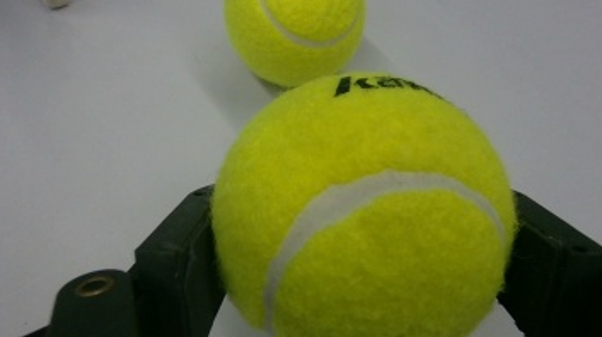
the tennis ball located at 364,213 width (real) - 6 cm
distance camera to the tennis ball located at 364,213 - 6 cm
